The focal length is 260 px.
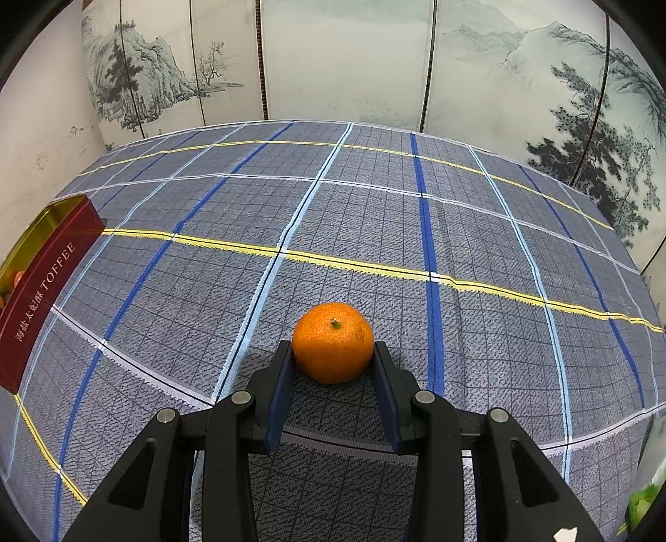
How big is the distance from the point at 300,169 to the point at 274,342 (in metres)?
0.200

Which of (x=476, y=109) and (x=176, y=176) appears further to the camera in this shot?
(x=476, y=109)

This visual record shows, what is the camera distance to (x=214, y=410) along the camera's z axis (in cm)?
6.6

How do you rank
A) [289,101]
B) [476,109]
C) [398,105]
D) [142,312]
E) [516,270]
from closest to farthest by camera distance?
[142,312] < [516,270] < [476,109] < [398,105] < [289,101]

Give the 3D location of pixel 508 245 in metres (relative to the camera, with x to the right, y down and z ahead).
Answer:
(0.156, -0.033, 0.184)

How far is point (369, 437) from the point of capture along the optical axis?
10.0 cm

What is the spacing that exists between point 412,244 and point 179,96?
131.8cm

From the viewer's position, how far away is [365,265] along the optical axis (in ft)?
0.545

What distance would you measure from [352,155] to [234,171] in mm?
143

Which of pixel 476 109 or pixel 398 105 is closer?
pixel 476 109

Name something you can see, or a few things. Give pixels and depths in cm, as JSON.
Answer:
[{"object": "blue-grey checked cloth", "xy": [458, 217], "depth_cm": 20.6}, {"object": "mandarin", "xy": [333, 348], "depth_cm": 10.2}, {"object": "painted folding screen", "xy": [341, 62], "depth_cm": 51.8}]

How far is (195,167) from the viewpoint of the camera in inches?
11.13

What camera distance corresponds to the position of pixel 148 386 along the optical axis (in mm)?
109

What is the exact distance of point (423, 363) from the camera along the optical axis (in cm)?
12.3

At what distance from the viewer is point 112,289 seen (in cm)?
15.2

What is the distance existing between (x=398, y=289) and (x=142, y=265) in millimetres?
197

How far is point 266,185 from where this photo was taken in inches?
9.31

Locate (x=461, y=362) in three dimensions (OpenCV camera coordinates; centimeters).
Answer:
(7.1, 4.3, 12.2)
